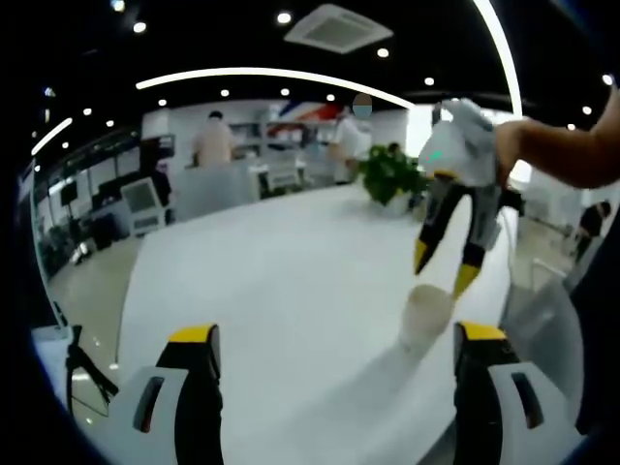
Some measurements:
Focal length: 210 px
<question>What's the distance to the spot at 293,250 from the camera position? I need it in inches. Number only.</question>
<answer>24.5</answer>
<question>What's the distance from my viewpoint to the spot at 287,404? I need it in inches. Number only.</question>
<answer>8.4</answer>
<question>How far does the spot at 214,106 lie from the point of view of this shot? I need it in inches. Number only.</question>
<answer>142.9</answer>
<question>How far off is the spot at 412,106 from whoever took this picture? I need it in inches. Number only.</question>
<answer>198.0</answer>
